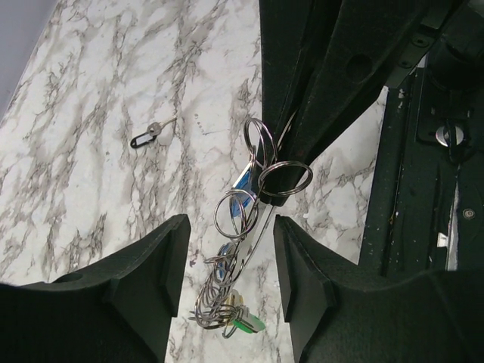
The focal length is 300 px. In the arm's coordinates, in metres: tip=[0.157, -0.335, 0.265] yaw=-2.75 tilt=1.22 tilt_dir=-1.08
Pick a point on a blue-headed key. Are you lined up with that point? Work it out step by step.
Blue-headed key: pixel (243, 181)
Spot straight below the gripper: (231, 222)
Error right in the picture ~ 0.009 m
Error up in the picture ~ 0.018 m
Picture right, in the arm's axes = (cos(yaw), sin(yaw)) = (cos(-2.75), sin(-2.75)) = (-0.924, -0.382)
Picture up, in the arm's axes = (-sin(yaw), cos(yaw)) = (0.382, -0.924)
Move = error right * picture right + error up * picture up = 0.009 * (-0.924, -0.382) + 0.018 * (0.382, -0.924) = (-0.001, -0.020) m
New position = tip + move = (0.157, -0.335) + (-0.001, -0.020) = (0.156, -0.355) m
Length of the move = sqrt((-0.001)**2 + (-0.020)**2) = 0.02002 m
Lined up (within 0.02 m)? 0.02002 >= 0.02, so no
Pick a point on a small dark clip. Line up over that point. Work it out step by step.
Small dark clip: pixel (152, 134)
Spot straight below the gripper: (231, 222)
Error right in the picture ~ -0.210 m
Error up in the picture ~ 0.206 m
Picture right, in the arm's axes = (cos(yaw), sin(yaw)) = (cos(-2.75), sin(-2.75)) = (-0.924, -0.382)
Picture up, in the arm's axes = (-sin(yaw), cos(yaw)) = (0.382, -0.924)
Move = error right * picture right + error up * picture up = -0.210 * (-0.924, -0.382) + 0.206 * (0.382, -0.924) = (0.273, -0.110) m
New position = tip + move = (0.157, -0.335) + (0.273, -0.110) = (0.430, -0.445) m
Length of the move = sqrt(0.273**2 + (-0.110)**2) = 0.294 m
Already lined up (within 0.02 m)? 0.294 >= 0.02, so no
